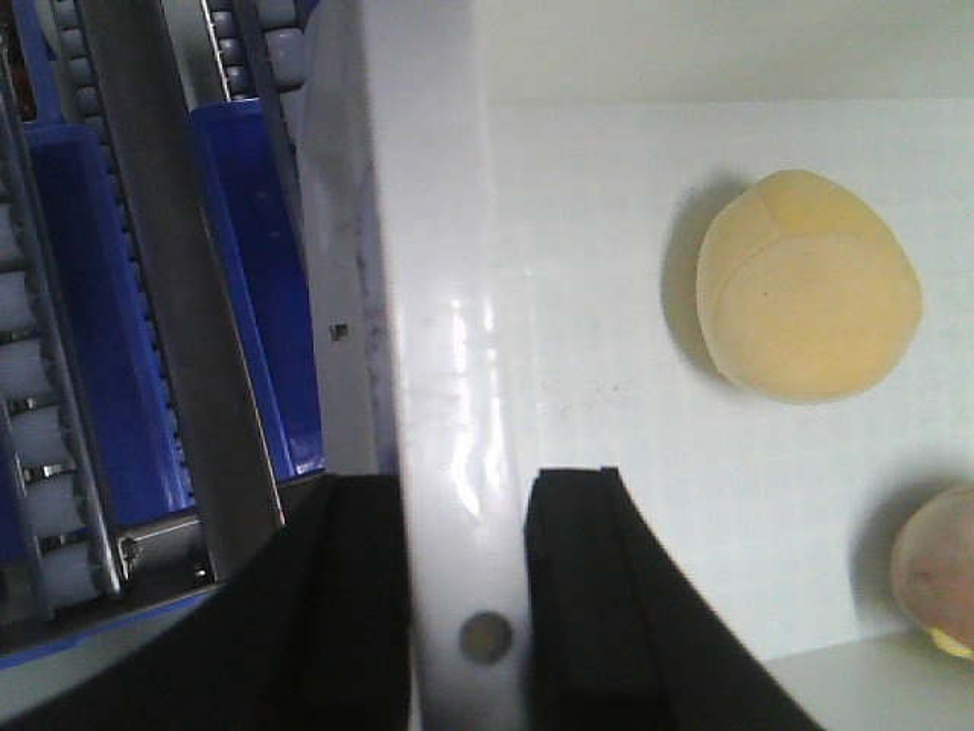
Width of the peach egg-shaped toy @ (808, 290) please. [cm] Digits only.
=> 8.9
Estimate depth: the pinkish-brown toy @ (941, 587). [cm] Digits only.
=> 30.9
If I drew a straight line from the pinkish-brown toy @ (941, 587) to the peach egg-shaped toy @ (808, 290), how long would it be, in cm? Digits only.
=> 13.6
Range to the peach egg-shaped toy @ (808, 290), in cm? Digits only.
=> 29.5
